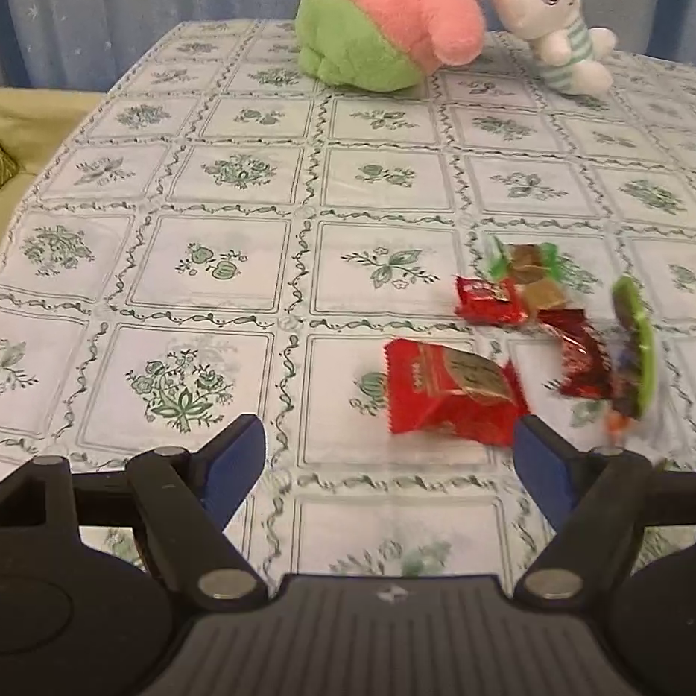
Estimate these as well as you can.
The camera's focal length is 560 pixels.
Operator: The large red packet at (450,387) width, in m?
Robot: The large red packet at (450,387): about 0.034 metres.
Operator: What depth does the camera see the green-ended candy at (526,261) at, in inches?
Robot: Approximately 11.9 inches.
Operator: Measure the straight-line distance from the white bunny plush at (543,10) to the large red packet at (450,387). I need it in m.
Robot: Around 0.373 metres.
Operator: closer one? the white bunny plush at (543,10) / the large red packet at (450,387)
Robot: Pretty sure it's the large red packet.
